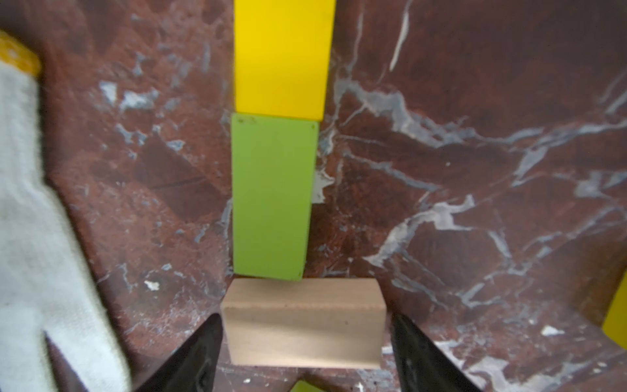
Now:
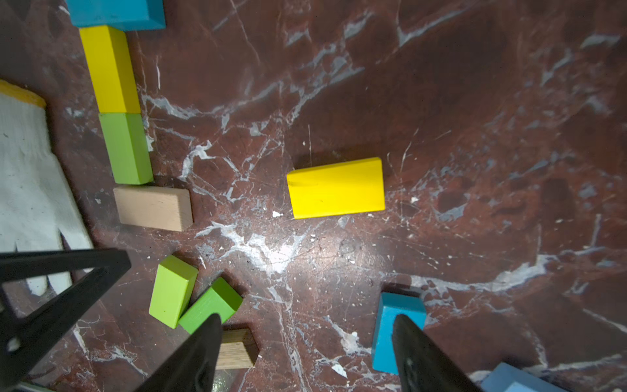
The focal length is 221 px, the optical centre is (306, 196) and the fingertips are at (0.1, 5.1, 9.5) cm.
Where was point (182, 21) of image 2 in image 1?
out of view
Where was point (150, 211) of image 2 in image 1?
[309, 342]
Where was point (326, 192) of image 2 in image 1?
out of view
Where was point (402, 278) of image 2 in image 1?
out of view
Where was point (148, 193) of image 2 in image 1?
[316, 305]
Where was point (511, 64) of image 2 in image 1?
out of view
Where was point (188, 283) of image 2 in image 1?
out of view
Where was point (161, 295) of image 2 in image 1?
out of view
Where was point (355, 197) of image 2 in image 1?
out of view
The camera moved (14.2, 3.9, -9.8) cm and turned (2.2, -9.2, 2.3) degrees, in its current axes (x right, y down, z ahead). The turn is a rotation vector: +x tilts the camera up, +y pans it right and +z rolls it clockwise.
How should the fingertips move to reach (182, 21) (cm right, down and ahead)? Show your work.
Match in image 1: out of view, so can't triangulate
Estimated depth: about 14.5 cm
Right of the camera: about -8.2 cm
Down from the camera: about -10.8 cm
Offset = (right, down, depth) - fingertips = (-8.2, -10.8, 14.5) - (0.1, 5.1, 9.5) = (-8.3, -15.9, 5.0) cm
Between the fingers? no
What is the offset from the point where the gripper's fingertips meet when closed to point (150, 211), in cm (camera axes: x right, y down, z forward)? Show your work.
Match in image 1: (309, 342)
Lens distortion: small
With the camera's turn undone = (309, 342) rotated by (-2.2, 9.2, -2.3) degrees = (352, 356)
Disparity in x = 352 - 150 = 202 px
Pixels from centre = 352 - 306 = 46 px
Depth = (focal length * move right - pixels from centre * move ahead) / disparity = (221 * 14.2 - 46 * (-9.8)) / 202 = (3138.2 - (-450.8)) / 202 = 3589 / 202 = 17.8 cm
Right of the camera = (x - centre x) * depth / focal length = (150 - 306) * 17.8 / 221 = -12.6 cm
Down from the camera = (y - centre y) * depth / focal length = (211 - 196) * 17.8 / 221 = 1.2 cm
Offset = (right, down, depth) - fingertips = (-12.6, 1.2, 17.8) - (0.1, 5.1, 9.5) = (-12.7, -3.9, 8.3) cm
Between the fingers? no
